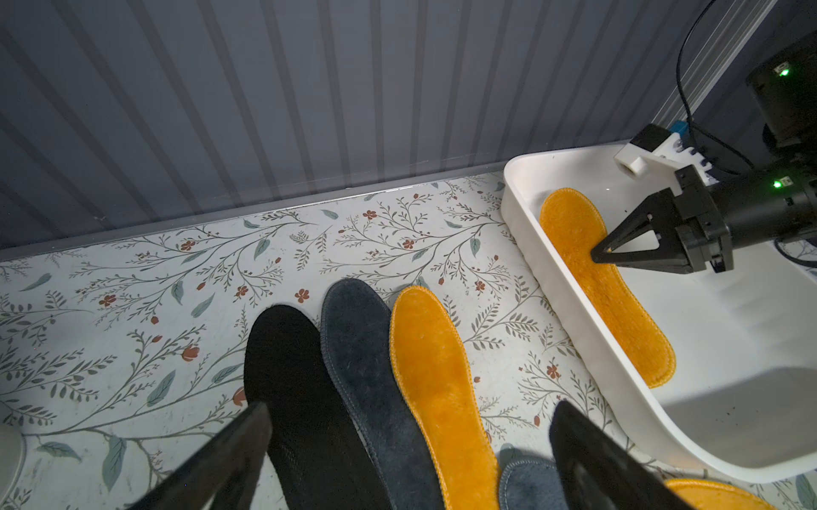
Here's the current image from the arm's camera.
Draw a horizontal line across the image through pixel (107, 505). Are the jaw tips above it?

yes

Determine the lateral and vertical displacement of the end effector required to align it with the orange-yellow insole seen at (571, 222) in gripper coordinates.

208 mm to the right and 42 mm down

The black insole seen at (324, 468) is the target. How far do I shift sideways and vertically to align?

69 mm to the left and 165 mm down

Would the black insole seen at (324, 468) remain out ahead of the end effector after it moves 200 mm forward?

no

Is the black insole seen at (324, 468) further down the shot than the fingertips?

yes

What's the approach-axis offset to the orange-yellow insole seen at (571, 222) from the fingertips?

approximately 281 mm

